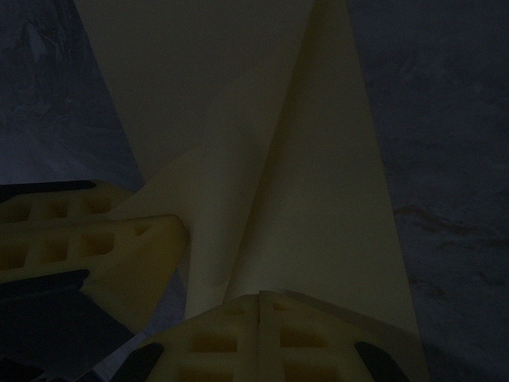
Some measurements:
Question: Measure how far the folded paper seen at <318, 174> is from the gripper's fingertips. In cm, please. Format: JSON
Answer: {"result_cm": 4.5}

